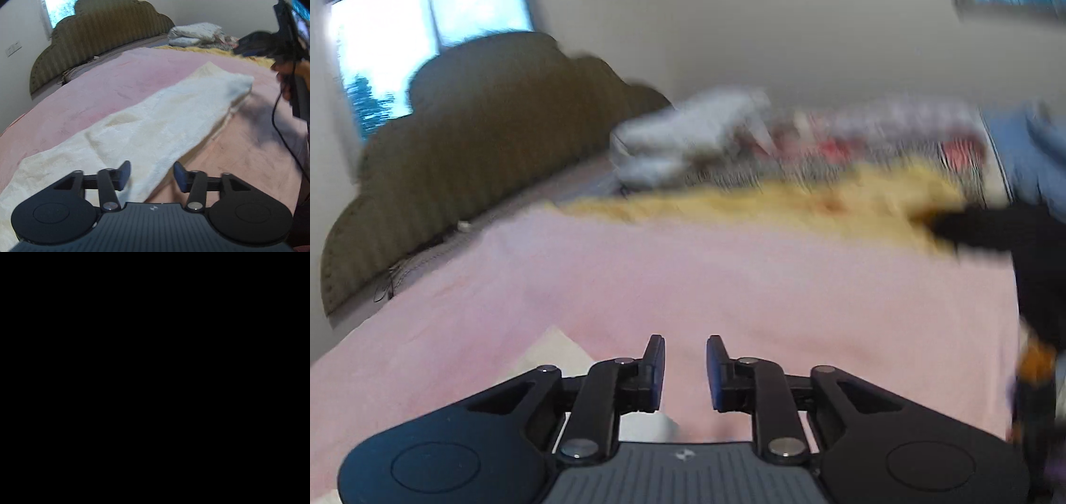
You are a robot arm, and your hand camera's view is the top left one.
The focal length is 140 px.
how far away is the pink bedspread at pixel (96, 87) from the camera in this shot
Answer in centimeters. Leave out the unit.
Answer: 46
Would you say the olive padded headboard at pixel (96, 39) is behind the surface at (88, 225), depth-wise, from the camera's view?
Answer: Yes.
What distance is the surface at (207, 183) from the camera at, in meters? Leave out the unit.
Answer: 0.09
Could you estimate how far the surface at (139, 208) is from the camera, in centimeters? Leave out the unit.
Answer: 6
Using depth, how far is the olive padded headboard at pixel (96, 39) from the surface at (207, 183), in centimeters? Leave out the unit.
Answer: 163
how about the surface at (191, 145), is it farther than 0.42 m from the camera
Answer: No.
